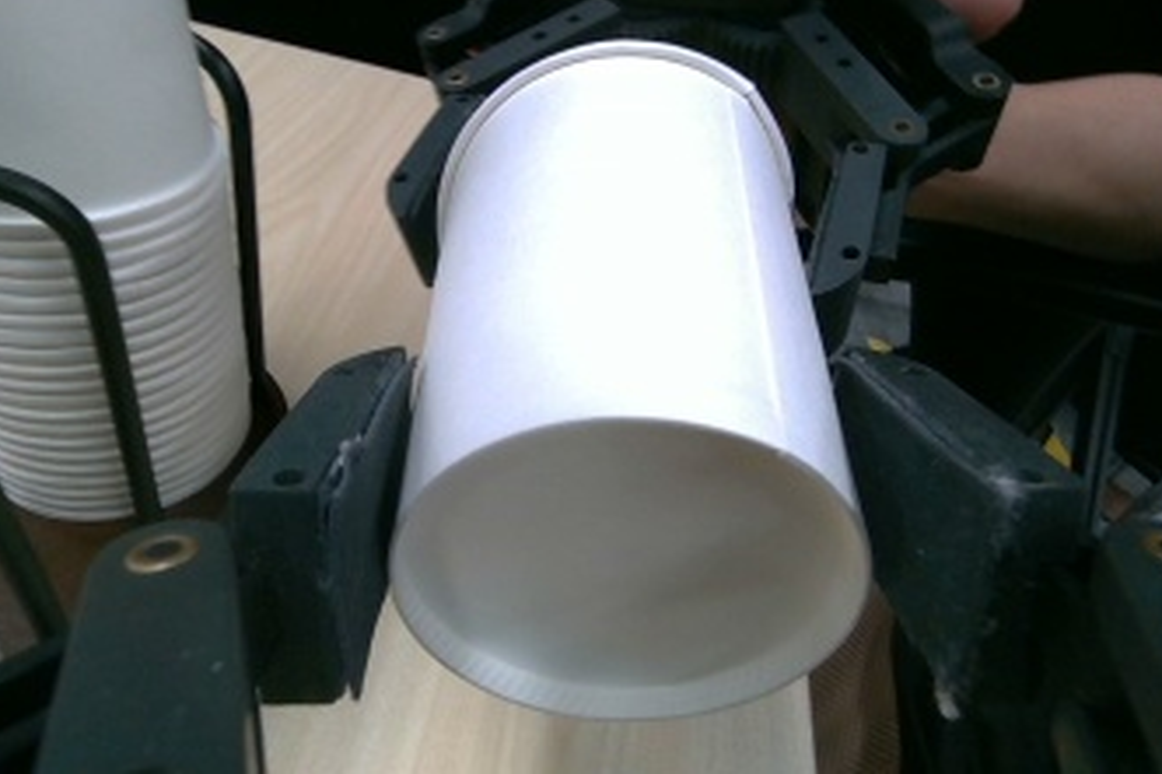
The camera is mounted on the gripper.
| the cup located at (628, 555) aperture needed | 4.4 centimetres |
| the cup located at (628, 555) depth from viewpoint | 7.8 centimetres |
| real length of the cup located at (628, 555) | 10.1 centimetres |
